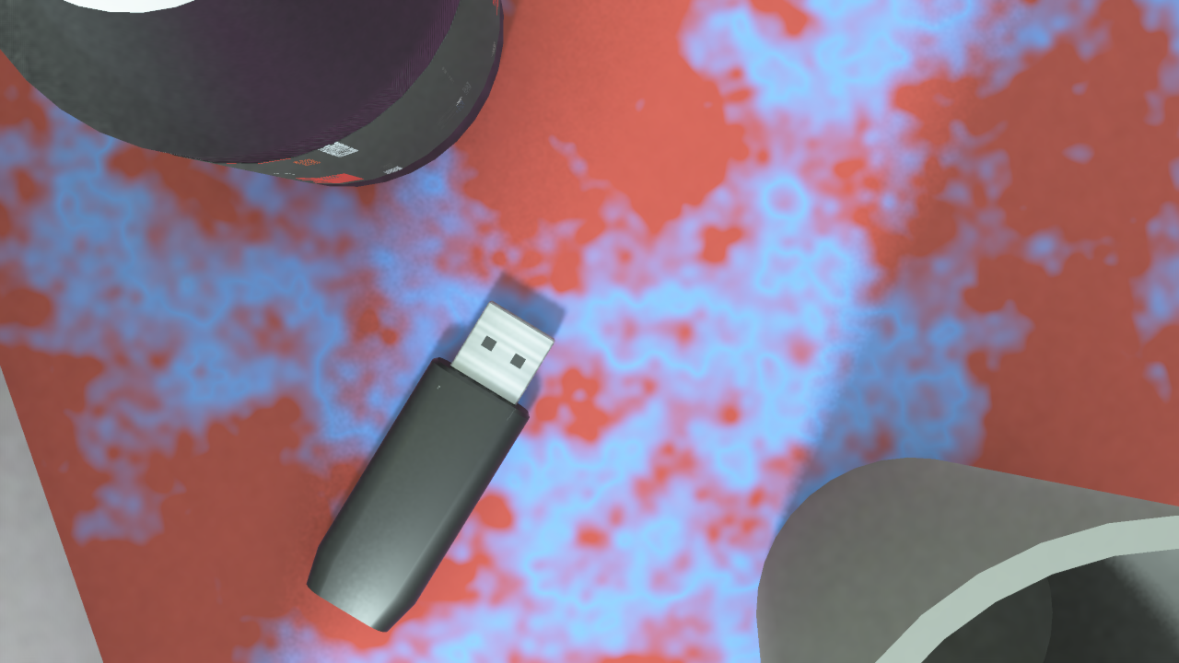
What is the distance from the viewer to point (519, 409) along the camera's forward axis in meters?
0.242

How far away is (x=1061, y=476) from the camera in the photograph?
0.251 meters

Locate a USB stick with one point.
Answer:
(429,471)

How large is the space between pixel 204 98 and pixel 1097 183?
0.515 ft

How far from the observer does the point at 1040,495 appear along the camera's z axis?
16.9cm

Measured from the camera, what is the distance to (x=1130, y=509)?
147mm

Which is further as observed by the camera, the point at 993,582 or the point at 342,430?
the point at 342,430

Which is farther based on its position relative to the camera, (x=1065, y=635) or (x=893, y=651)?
(x=1065, y=635)

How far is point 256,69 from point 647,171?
0.113 metres

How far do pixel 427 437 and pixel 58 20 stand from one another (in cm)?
11.5

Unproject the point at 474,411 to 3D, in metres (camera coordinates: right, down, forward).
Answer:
(-0.018, 0.012, 0.240)

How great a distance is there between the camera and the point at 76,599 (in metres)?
0.249

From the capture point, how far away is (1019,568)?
0.139 meters

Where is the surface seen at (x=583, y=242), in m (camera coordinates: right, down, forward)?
(-0.001, -0.014, 0.248)

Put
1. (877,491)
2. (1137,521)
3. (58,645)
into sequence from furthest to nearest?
(58,645)
(877,491)
(1137,521)

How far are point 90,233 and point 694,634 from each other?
116mm

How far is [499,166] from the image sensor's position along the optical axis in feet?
0.812

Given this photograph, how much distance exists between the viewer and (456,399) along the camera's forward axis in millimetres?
240
